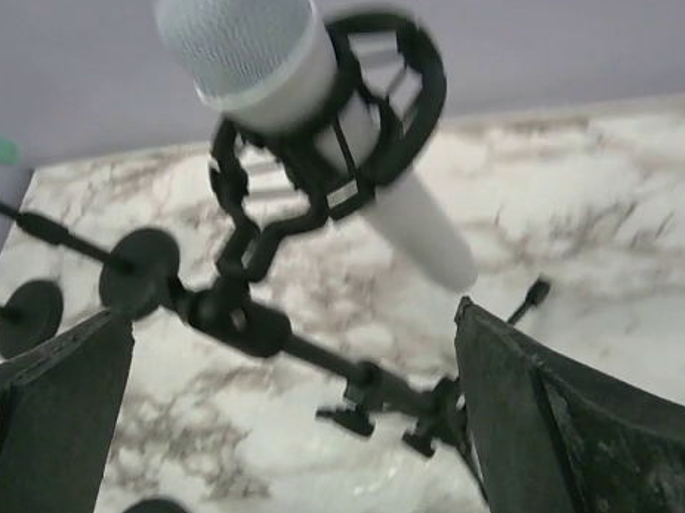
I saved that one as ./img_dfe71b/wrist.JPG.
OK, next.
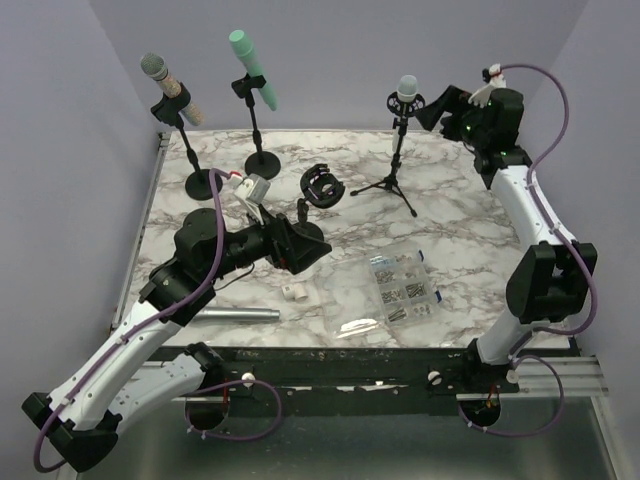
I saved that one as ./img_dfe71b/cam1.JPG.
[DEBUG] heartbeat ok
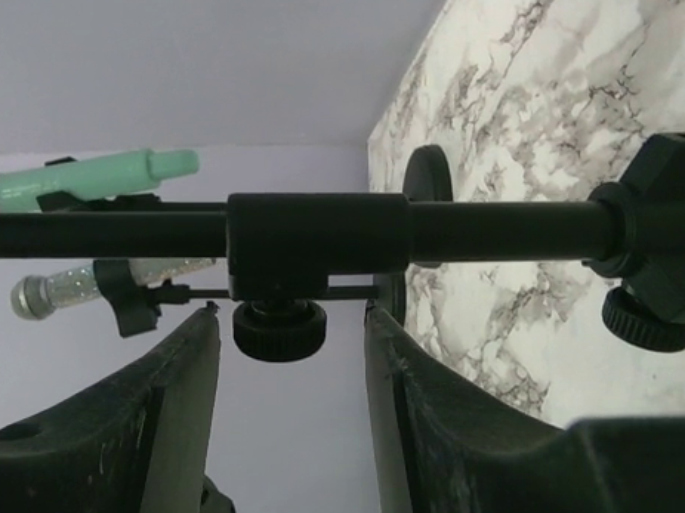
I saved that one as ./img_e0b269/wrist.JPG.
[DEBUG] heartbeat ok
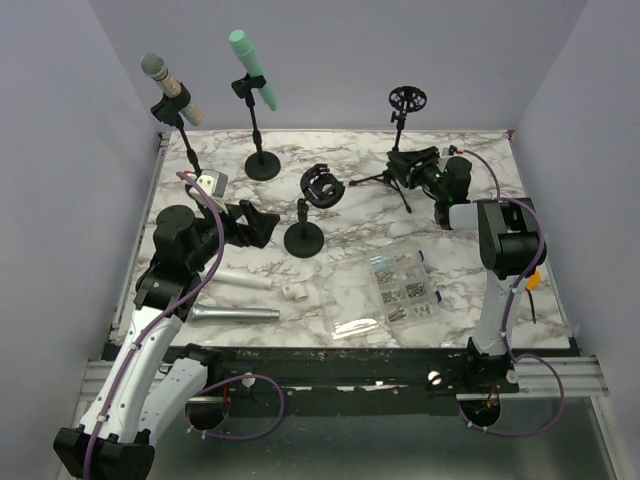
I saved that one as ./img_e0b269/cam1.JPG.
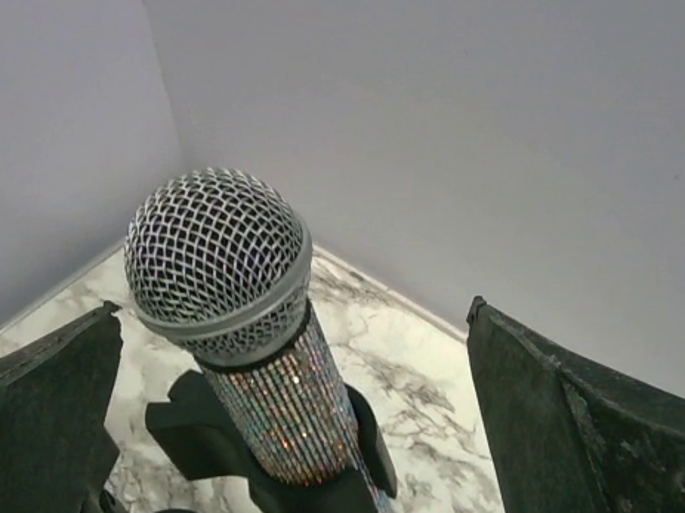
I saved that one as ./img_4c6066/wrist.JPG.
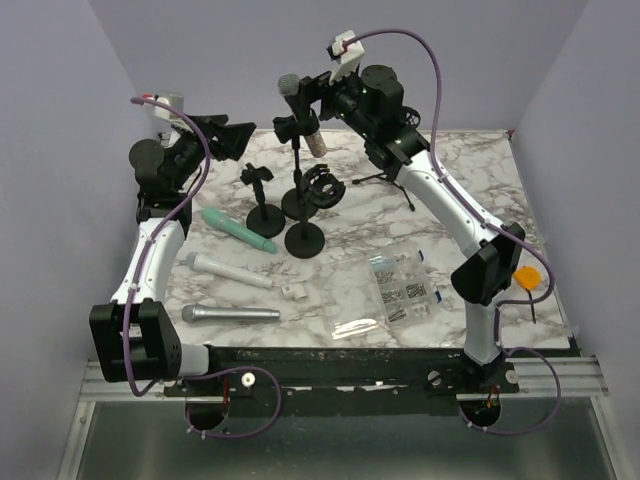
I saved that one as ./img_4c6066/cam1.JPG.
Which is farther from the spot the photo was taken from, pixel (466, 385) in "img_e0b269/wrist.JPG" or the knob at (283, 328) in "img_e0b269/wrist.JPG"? The knob at (283, 328) in "img_e0b269/wrist.JPG" is deeper.
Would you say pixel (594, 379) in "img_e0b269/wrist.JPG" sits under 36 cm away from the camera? Yep.
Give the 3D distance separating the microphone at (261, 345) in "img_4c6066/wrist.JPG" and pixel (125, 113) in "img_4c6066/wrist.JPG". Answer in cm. Roughly 62.7 cm.
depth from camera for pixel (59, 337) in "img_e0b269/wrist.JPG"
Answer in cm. It's roughly 82.2 cm from the lens.
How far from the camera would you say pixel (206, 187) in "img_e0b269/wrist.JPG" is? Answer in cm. Roughly 87.2 cm from the viewpoint.
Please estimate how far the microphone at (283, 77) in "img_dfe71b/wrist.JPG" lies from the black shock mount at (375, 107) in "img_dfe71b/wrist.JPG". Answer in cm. 5.8 cm or so.
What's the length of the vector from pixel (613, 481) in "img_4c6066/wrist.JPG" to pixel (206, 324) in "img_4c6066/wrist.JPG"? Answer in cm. Approximately 9.5 cm.
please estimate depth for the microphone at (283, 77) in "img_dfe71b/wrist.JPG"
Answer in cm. The camera is 17.9 cm from the microphone at (283, 77) in "img_dfe71b/wrist.JPG".
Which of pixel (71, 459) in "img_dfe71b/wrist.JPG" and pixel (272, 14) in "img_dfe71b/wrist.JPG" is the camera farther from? That's pixel (272, 14) in "img_dfe71b/wrist.JPG".
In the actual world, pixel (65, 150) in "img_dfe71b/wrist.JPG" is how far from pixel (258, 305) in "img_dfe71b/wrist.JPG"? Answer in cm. About 70.5 cm, straight-line.
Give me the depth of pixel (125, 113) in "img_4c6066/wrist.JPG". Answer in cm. Somewhere near 69.6 cm.
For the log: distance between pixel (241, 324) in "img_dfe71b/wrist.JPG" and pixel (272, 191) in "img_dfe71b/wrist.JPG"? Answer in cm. 39.5 cm
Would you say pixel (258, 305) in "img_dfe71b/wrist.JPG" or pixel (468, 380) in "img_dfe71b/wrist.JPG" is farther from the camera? I'd go with pixel (258, 305) in "img_dfe71b/wrist.JPG".
